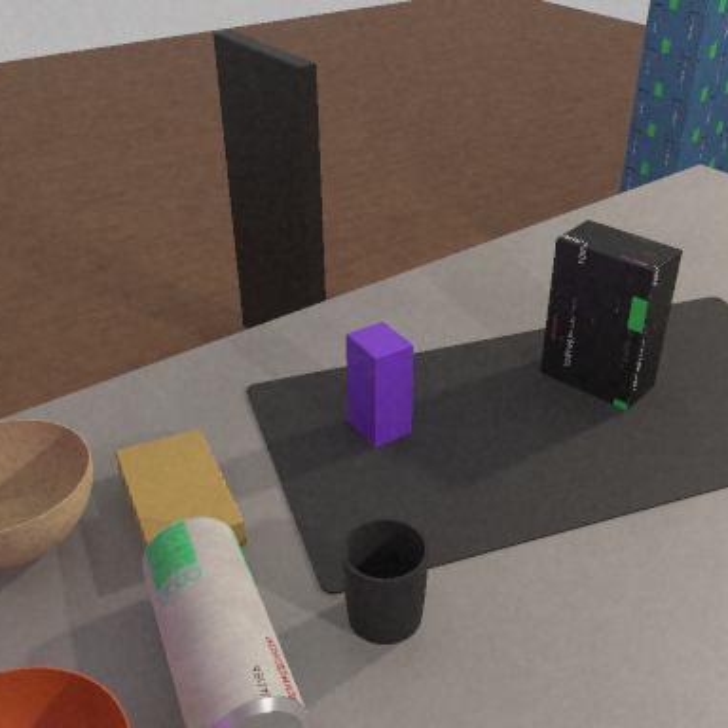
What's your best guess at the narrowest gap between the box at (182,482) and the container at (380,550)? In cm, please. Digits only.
7.9
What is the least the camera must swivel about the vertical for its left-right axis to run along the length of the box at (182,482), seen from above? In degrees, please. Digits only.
66
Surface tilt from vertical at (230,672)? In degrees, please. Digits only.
84
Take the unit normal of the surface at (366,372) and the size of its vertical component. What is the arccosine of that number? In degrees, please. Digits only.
90
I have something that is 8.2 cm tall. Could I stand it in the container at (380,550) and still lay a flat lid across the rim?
no
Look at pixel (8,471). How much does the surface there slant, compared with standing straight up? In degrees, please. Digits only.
34
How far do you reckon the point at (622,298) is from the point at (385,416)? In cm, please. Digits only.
18.6
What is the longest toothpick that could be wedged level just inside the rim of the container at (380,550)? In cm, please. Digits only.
4.3
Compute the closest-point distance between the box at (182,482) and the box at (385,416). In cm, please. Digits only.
10.4
